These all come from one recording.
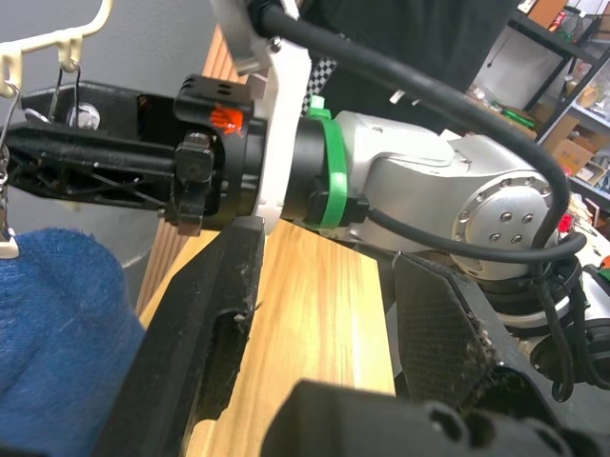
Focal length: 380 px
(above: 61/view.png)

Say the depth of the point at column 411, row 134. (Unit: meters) 0.171 m.
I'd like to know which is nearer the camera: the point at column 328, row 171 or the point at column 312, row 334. The point at column 328, row 171.
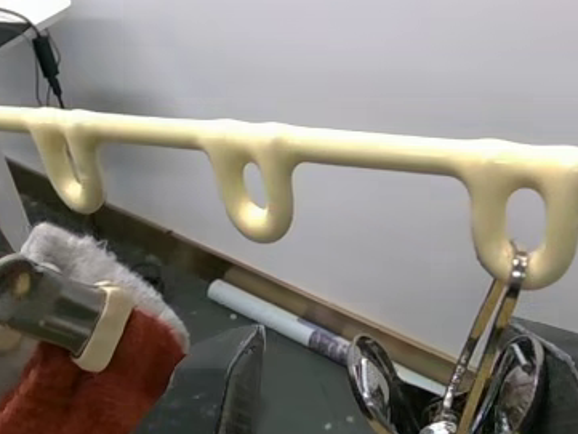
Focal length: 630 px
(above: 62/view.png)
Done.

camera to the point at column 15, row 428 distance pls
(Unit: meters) 0.152 m.
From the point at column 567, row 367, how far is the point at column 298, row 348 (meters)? 1.106 m.
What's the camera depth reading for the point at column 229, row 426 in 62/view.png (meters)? 0.071 m.
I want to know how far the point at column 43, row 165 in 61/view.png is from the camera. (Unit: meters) 0.114 m.
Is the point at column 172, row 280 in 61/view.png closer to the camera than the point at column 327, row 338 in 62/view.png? Yes.
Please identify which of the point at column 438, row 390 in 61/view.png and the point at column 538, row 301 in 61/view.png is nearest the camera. The point at column 438, row 390 in 61/view.png.
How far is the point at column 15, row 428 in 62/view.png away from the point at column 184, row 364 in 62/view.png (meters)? 0.093 m.
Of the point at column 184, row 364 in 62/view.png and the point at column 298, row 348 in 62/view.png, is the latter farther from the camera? Yes.
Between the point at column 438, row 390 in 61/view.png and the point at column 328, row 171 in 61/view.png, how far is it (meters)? 0.094 m.
